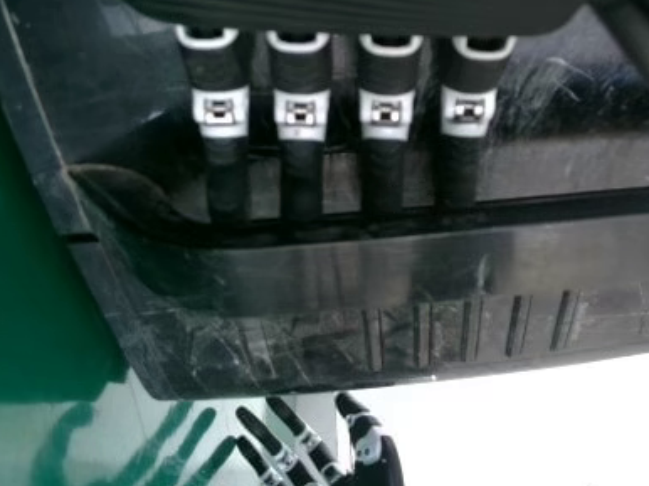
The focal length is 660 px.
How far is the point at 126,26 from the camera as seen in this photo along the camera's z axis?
142 millimetres

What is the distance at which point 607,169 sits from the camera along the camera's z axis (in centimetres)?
16.9

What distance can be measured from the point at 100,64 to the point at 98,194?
0.04 metres

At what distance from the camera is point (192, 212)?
18.1 cm

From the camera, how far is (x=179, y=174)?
0.17m

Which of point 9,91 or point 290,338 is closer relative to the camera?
point 9,91

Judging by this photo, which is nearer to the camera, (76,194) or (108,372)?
(76,194)

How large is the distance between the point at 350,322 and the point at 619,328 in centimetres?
10.1

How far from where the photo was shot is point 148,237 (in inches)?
6.74

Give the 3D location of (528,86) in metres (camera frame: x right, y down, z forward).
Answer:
(0.050, -0.038, 0.152)

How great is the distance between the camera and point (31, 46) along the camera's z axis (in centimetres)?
14.4

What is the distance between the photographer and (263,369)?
24.1cm

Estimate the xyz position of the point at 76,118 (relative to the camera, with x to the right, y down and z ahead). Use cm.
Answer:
(-6.3, -3.1, 15.9)

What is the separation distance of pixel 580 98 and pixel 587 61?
0.46 inches

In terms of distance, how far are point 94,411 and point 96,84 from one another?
0.432 ft

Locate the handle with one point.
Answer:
(431,261)

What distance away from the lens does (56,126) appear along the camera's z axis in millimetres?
161

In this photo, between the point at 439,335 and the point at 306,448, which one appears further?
the point at 306,448
